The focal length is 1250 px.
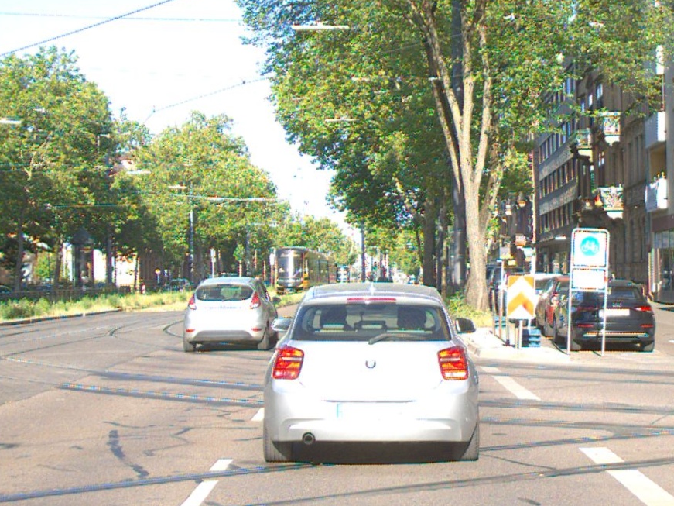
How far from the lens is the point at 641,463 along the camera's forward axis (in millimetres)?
9808

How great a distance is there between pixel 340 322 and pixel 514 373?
939 cm

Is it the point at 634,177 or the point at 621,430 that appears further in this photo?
the point at 634,177

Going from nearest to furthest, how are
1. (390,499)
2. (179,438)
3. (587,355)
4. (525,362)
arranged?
1. (390,499)
2. (179,438)
3. (525,362)
4. (587,355)

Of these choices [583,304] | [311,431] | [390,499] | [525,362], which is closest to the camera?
[390,499]

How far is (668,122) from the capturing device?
52822 mm

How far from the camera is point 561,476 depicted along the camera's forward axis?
924cm

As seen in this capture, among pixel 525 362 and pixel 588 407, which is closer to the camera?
pixel 588 407

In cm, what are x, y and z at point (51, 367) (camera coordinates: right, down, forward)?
(-473, 181, 2120)

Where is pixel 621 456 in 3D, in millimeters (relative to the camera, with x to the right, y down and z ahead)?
(2363, 1609, 10245)

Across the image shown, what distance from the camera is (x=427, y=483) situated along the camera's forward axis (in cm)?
903

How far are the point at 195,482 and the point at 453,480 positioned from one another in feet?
6.27

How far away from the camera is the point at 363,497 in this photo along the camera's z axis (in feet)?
28.2

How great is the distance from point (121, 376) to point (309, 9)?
786 inches

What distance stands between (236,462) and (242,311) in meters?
14.8

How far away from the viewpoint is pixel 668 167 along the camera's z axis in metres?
52.9

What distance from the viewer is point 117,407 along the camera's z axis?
48.3 ft

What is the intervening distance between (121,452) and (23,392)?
5.83 m

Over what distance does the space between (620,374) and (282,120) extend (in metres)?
47.7

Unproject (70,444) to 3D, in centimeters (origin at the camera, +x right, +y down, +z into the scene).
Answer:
(-241, 165, 1153)

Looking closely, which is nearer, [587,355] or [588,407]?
[588,407]

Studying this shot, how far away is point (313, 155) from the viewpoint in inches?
2830

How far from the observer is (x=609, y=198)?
2512 inches
